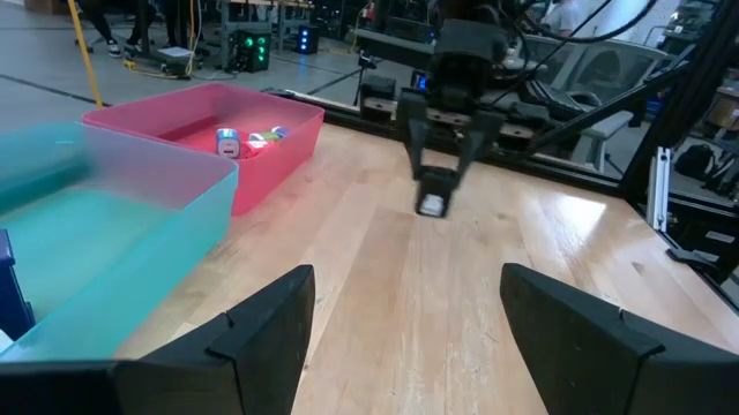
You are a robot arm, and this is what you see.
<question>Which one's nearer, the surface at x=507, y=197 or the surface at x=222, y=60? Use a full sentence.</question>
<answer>Checking the surface at x=507, y=197 against the surface at x=222, y=60, the one with less depth is the surface at x=507, y=197.</answer>
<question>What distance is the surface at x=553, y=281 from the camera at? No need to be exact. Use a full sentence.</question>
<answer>The z-distance from the camera to the surface at x=553, y=281 is 4 inches.</answer>
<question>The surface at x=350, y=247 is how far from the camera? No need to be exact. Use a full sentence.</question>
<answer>From where the picture was taken, the surface at x=350, y=247 is about 15 inches away.</answer>
